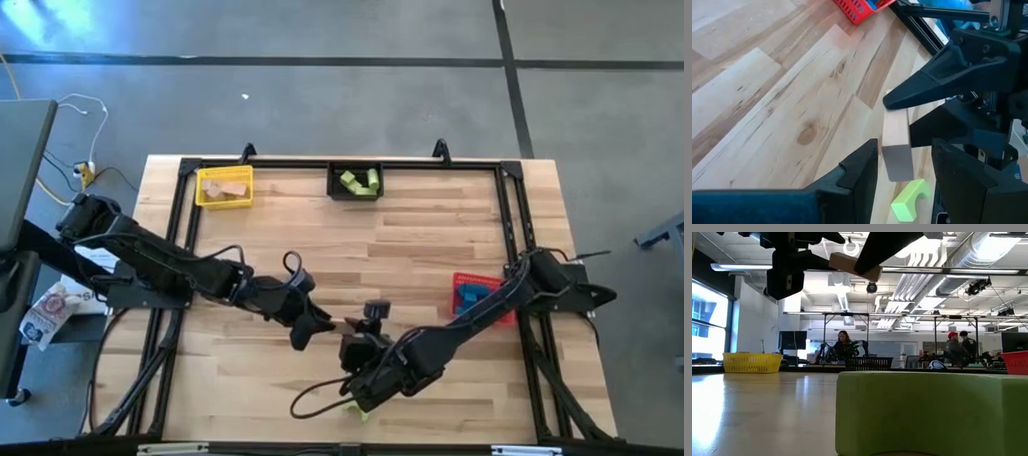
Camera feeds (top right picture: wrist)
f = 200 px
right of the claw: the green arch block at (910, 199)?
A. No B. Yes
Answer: B.
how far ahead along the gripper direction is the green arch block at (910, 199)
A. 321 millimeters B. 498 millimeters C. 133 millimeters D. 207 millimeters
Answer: C.
